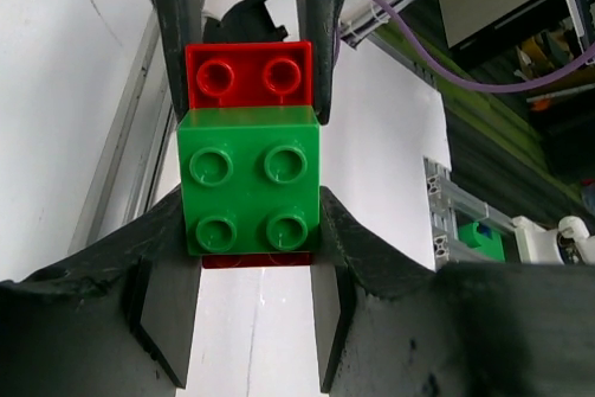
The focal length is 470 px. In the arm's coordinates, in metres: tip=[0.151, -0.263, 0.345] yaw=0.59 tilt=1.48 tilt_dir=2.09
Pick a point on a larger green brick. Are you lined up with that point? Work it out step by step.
Larger green brick: at (250, 160)
Spot straight below the gripper: (19, 339)
Gap right in the image ~ -0.024 m (as if seen from straight overhead; perspective puts the point's pixel right of the landing spot)
Gap up in the image ~ -0.013 m (as if seen from straight overhead; perspective puts the point's pixel above the landing spot)
Image right, in the arm's axes = (cos(yaw), sin(yaw)) = (cos(0.59), sin(0.59)) = (0.831, 0.556)
Image up, in the arm's axes = (-sin(yaw), cos(yaw)) = (-0.556, 0.831)
Move = gap right * image right + gap up * image up = -0.024 * (0.831, 0.556) + (-0.013) * (-0.556, 0.831) = (-0.013, -0.024) m
Goal = tip + move = (0.151, -0.263) + (-0.013, -0.024) = (0.138, -0.287) m
Distance to move = sqrt((-0.013)**2 + (-0.024)**2) = 0.027 m
Lined up (within 0.02 m)? 0.027 >= 0.02, so no
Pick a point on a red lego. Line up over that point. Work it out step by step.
Red lego: at (230, 74)
Spot straight below the gripper: (19, 339)
Gap right in the image ~ -0.032 m (as if seen from straight overhead; perspective puts the point's pixel right of the landing spot)
Gap up in the image ~ 0.010 m
Image right, in the arm's axes = (cos(yaw), sin(yaw)) = (cos(0.59), sin(0.59)) = (0.831, 0.556)
Image up, in the arm's axes = (-sin(yaw), cos(yaw)) = (-0.556, 0.831)
Move = gap right * image right + gap up * image up = -0.032 * (0.831, 0.556) + 0.010 * (-0.556, 0.831) = (-0.032, -0.009) m
Goal = tip + move = (0.151, -0.263) + (-0.032, -0.009) = (0.119, -0.272) m
Distance to move = sqrt((-0.032)**2 + (-0.009)**2) = 0.033 m
Lined up already (within 0.02 m)? 0.033 >= 0.02, so no
